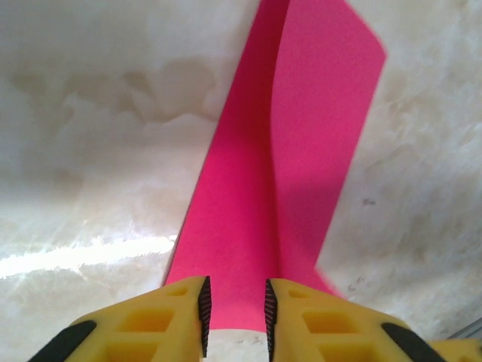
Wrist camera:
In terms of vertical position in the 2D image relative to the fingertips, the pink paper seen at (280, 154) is further up.
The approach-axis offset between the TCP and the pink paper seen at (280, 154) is 8.6 cm.
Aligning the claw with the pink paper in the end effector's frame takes 2.3 cm right and 1.4 cm up.
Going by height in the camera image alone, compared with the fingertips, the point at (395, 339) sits lower.
